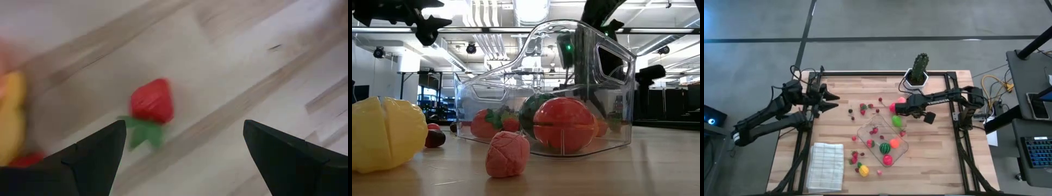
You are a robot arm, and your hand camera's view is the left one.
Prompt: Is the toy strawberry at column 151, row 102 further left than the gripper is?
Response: Yep.

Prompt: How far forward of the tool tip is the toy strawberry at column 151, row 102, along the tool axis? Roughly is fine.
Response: ~0.01 m.

